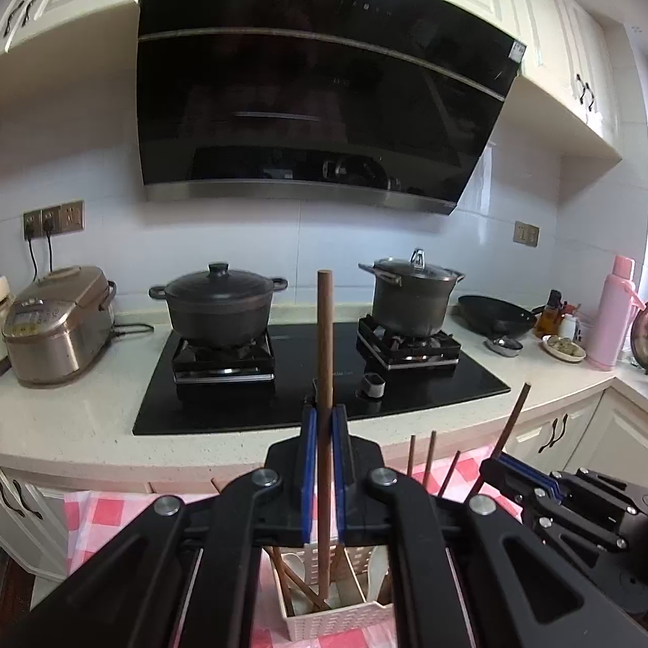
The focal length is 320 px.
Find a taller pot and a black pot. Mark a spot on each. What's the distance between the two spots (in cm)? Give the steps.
Taller pot: at (412, 291), depth ≈ 68.1 cm
Black pot: at (218, 307), depth ≈ 55.6 cm
Difference across the image ≈ 39.2 cm
Depth difference = 68.1 − 55.6 = 12.5 cm
Distance = √(difference across the image² + depth difference²) = √(39.2² + 12.5²) = 41.1 cm
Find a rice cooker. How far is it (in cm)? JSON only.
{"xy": [58, 323], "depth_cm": 48.2}
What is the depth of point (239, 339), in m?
0.619
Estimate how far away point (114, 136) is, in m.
0.631
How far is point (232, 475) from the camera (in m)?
0.434
